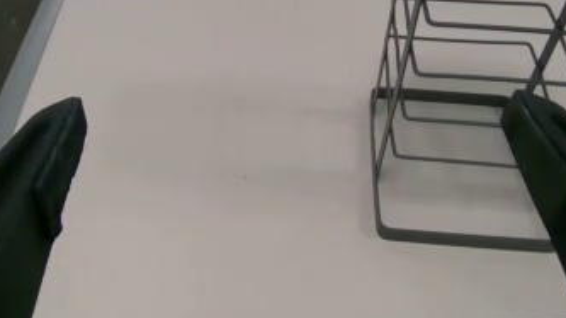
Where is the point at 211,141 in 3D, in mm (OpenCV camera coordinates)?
(-55, -12, 420)

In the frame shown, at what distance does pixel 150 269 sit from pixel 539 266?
24.0 cm

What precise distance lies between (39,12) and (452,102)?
1.329ft

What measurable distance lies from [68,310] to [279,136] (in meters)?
0.195

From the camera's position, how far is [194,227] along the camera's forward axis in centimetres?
36.2

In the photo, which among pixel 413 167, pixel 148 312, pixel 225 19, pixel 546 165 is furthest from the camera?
pixel 225 19

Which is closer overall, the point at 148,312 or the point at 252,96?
the point at 148,312

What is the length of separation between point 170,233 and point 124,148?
9.1cm

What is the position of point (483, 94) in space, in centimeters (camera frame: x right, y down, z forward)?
(16.2, -5.2, 45.5)

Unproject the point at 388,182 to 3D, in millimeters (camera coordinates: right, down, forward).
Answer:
(73, 17, 394)

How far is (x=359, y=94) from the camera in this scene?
0.467m

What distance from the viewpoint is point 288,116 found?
444mm

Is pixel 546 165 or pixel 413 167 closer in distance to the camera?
pixel 546 165

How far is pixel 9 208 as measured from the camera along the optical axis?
89mm

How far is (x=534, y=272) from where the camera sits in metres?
0.346

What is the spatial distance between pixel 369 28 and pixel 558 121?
444mm

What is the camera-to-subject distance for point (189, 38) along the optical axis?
0.521 metres

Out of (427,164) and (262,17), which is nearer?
(427,164)

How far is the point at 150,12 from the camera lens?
55.3 centimetres

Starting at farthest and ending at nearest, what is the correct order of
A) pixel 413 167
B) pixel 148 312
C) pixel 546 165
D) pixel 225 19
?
pixel 225 19 > pixel 413 167 > pixel 148 312 > pixel 546 165

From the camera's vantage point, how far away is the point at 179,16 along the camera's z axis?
549mm

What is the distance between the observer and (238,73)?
48.3cm

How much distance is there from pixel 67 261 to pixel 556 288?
0.297 m
